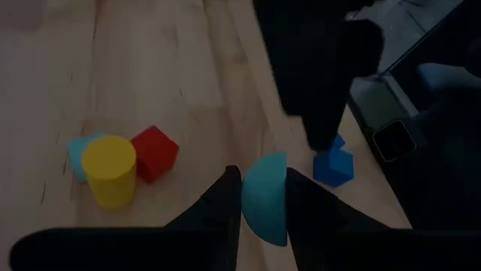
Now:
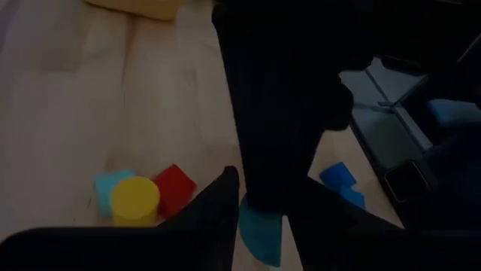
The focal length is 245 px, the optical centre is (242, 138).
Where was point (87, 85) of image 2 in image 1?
[53, 44]
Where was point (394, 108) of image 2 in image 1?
[384, 77]
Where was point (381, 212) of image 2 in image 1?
[369, 173]
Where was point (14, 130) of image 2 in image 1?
out of view
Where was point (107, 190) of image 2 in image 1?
[81, 153]
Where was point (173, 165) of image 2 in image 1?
[153, 126]
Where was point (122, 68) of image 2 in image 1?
[92, 25]
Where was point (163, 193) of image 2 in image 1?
[140, 153]
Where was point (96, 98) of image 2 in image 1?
[65, 58]
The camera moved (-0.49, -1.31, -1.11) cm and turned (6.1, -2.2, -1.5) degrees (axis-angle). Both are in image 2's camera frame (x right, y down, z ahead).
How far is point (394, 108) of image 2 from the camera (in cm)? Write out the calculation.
Same point in image 1: (384, 77)
Lens distortion: small
Without the rotation = (384, 77) rotated by (-6.1, 2.2, 1.5) degrees = (395, 107)
Disparity in x = 395 - 394 = 1 px, too small to triangulate
Depth by eye ≈ 222.2 cm
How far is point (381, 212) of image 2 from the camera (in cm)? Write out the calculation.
Same point in image 1: (369, 173)
Lens distortion: small
Without the rotation = (369, 173) rotated by (-6.1, 2.2, 1.5) degrees = (383, 205)
Disparity in y = 205 - 212 = -7 px, too small to triangulate
Depth by eye ≈ 29.9 cm
